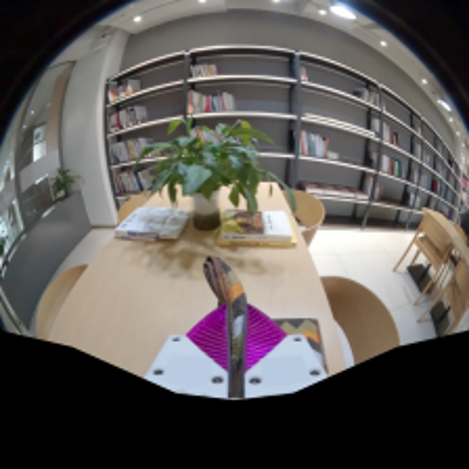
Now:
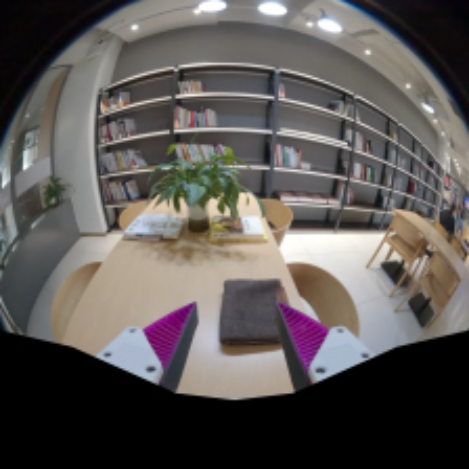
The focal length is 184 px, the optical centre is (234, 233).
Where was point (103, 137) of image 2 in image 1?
[113, 126]
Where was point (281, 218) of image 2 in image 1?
[310, 214]
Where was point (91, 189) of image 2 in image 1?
[101, 180]
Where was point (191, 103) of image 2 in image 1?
[206, 87]
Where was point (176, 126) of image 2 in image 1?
[190, 111]
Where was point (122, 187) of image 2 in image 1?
[134, 177]
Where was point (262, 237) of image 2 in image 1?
[290, 240]
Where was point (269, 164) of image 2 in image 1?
[293, 152]
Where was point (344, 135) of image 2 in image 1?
[371, 124]
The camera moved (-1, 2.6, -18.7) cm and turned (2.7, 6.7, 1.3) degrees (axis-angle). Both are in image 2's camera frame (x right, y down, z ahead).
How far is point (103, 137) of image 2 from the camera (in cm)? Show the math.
In image 1: (113, 126)
Lens distortion: too large to triangulate
Depth by eye ~ 158.5 cm
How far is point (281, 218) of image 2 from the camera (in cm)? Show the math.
In image 1: (310, 214)
Lens distortion: small
Without the rotation = (310, 214) rotated by (-2.7, -6.7, -1.3) degrees = (285, 222)
Shift in x = 285 - 281 = 4 px, too small to triangulate
Depth by eye ~ 113.3 cm
